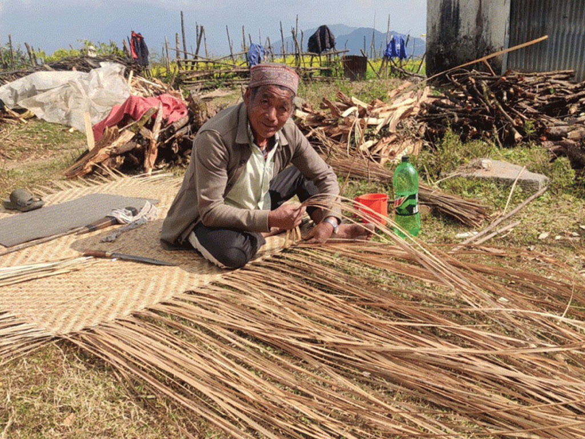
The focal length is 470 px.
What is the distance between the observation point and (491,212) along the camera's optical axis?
308 cm

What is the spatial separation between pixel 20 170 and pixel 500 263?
492 cm

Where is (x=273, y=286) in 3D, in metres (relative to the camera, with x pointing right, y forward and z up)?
(-0.08, 2.09, -0.29)

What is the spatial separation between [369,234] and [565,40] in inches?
284

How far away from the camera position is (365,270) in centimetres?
214

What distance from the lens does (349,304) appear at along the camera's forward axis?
1.84m

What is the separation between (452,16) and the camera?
943 centimetres

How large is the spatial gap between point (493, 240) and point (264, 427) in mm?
1859

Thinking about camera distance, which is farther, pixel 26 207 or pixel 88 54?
pixel 88 54

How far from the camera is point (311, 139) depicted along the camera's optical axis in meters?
4.57

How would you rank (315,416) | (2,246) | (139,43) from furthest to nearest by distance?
(139,43)
(2,246)
(315,416)

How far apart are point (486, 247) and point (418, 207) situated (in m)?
0.93

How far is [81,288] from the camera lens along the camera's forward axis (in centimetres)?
213

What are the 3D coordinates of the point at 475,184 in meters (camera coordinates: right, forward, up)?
(1.33, 3.44, 0.26)

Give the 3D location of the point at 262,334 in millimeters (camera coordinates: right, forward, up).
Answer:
(-105, 1653, -400)

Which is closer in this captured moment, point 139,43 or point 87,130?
point 87,130

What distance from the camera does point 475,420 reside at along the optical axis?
4.33 ft

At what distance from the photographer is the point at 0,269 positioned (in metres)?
2.23

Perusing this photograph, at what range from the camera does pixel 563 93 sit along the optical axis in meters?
5.16

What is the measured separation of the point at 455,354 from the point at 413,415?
0.22 meters

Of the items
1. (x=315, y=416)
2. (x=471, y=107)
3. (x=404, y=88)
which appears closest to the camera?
(x=315, y=416)

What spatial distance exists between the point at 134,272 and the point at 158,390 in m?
0.90

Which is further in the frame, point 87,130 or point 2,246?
point 87,130
